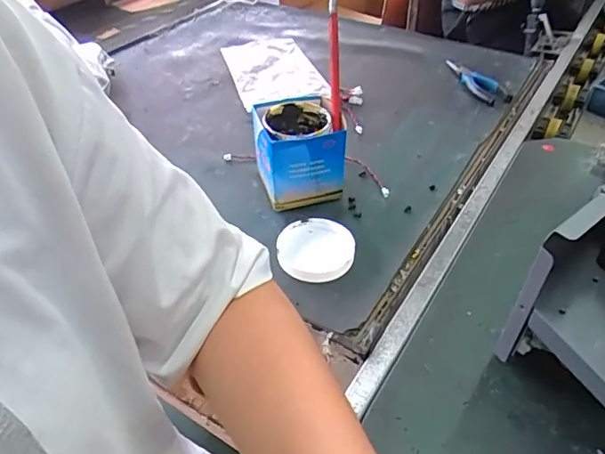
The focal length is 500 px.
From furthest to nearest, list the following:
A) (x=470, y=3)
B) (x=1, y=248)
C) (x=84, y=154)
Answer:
(x=470, y=3) > (x=84, y=154) > (x=1, y=248)

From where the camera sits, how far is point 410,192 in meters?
0.653

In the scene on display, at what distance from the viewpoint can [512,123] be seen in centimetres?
78.9

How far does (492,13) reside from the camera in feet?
4.428

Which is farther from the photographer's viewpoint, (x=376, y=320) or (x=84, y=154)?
(x=376, y=320)

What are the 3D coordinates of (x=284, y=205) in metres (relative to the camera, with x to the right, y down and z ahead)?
(-0.023, -0.027, 0.619)

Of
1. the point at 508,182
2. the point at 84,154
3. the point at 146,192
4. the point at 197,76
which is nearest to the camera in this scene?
the point at 84,154

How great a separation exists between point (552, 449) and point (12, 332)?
39.6 cm

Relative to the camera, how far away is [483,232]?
593mm

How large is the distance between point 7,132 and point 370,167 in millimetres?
541

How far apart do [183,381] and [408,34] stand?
0.844 meters

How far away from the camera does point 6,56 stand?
0.661ft

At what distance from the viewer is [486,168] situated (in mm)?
698

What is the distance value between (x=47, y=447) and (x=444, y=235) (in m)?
0.489

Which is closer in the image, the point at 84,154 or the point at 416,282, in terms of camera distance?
the point at 84,154

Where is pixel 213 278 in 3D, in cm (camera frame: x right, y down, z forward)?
(-5.6, 3.2, 31.3)

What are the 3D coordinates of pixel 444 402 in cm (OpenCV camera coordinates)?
(12.1, 15.0, 42.5)

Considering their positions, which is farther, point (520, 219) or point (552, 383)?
point (520, 219)

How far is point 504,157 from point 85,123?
2.026ft

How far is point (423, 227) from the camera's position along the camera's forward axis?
2.010 ft

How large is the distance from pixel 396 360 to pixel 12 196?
353 millimetres

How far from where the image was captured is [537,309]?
38.6 cm

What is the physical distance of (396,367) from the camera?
1.491 feet
